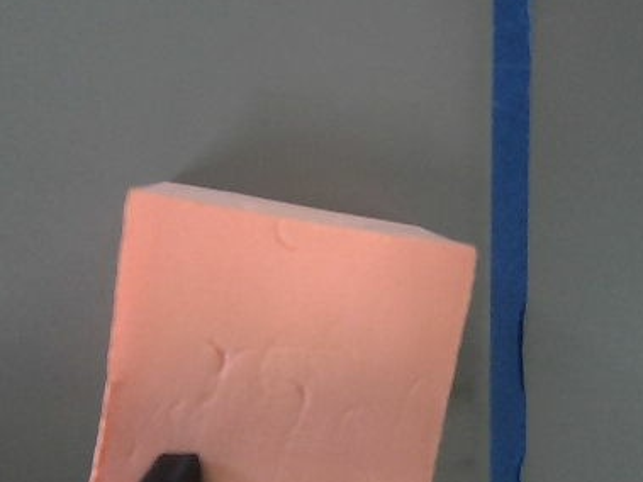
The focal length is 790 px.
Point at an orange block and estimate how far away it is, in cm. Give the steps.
Pixel: (285, 336)
Opposite edges: (110, 353), (446, 397)
Size in pixels = √((446 − 110)² + (397 − 353)²) = 339 px
Actual size ≈ 5.9 cm
Depth = focal length × actual size / size in pixels = 790 × 5.9 / 339 = 13.7 cm
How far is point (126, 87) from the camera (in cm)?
18.5
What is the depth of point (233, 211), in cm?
13.4
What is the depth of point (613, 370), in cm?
21.3
